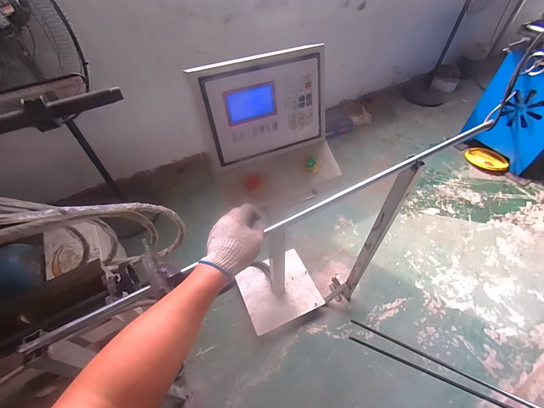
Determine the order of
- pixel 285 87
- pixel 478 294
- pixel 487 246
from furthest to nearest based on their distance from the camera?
pixel 487 246
pixel 478 294
pixel 285 87

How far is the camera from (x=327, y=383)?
127.1 centimetres

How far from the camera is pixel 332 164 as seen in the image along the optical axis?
78.8cm

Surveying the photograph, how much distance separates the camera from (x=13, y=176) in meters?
1.50

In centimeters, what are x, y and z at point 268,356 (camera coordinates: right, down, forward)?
(-2.0, 75.2, 132.5)

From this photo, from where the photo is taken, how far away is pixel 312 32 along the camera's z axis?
2.05 metres

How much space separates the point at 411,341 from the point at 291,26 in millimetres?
2154

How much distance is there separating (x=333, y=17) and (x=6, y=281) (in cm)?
247.3

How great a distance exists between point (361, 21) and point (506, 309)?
87.57 inches

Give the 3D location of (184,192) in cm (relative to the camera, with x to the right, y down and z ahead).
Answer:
(-70.2, -9.7, 216.4)

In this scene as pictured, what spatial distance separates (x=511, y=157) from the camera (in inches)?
82.67

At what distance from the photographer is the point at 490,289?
5.034 feet

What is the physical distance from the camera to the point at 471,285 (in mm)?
1552

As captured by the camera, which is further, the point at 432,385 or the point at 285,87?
the point at 432,385

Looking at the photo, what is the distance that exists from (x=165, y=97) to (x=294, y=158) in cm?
140.9

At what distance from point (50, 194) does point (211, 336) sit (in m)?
1.41

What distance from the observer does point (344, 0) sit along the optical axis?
6.431ft

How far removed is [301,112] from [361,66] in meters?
2.19

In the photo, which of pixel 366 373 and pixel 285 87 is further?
pixel 366 373

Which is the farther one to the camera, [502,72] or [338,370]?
[502,72]

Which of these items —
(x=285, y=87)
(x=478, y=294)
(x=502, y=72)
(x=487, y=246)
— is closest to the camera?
(x=285, y=87)

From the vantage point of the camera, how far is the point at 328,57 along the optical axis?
2.29 meters

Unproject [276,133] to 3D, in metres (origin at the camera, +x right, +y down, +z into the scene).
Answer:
(0.013, -0.194, 0.736)
